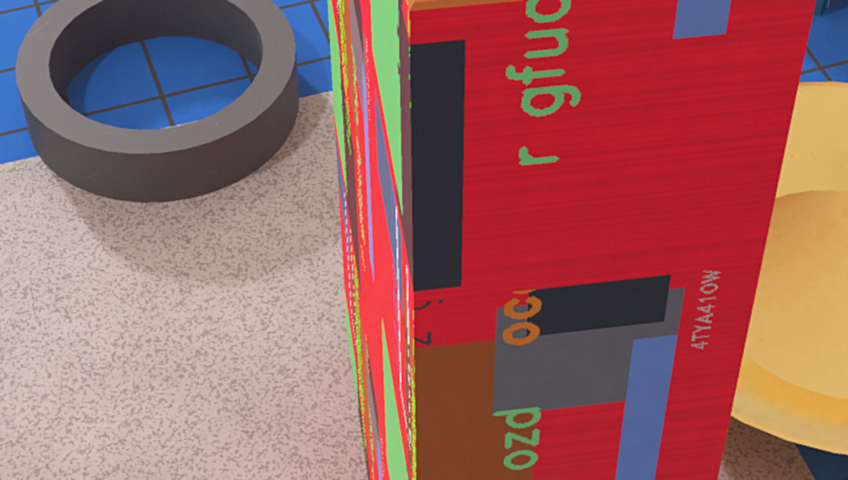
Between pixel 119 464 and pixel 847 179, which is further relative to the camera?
pixel 847 179

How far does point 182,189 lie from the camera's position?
0.609 m

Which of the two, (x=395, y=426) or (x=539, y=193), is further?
(x=395, y=426)

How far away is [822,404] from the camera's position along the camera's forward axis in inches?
21.36

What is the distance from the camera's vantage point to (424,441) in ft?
1.052

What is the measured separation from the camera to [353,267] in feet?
1.583

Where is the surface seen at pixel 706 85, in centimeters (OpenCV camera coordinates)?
(4.2, -2.3, 26.4)

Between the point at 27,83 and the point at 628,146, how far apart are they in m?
0.388

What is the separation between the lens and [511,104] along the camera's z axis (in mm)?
261

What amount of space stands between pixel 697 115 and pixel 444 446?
87 mm

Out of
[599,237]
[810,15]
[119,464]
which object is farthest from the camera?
[119,464]

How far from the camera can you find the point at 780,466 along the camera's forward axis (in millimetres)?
536

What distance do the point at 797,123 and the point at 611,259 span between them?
342 millimetres

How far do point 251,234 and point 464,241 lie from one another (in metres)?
0.326

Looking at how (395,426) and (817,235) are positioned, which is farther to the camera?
(817,235)

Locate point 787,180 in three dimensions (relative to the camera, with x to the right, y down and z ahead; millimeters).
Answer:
(125, -21, 609)

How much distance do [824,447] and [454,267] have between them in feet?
0.850

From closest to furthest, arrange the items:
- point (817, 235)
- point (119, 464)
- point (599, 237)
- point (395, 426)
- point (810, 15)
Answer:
point (810, 15) < point (599, 237) < point (395, 426) < point (119, 464) < point (817, 235)

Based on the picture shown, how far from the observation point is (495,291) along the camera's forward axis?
0.959ft

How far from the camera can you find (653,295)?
29.9 centimetres

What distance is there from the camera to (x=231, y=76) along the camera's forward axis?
656 mm

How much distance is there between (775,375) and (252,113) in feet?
0.647

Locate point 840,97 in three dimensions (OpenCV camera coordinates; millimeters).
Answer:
(145, -50, 616)
